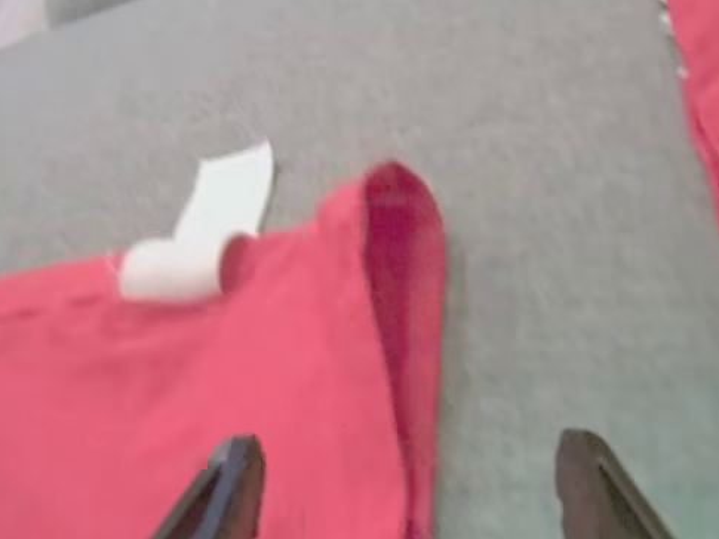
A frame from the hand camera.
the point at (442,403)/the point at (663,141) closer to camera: The point at (442,403)
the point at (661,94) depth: 180 mm
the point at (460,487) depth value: 132 mm
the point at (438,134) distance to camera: 198 mm
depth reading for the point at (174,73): 272 mm
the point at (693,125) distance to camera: 168 mm
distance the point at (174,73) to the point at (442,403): 178 mm
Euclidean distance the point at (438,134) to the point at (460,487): 100 mm
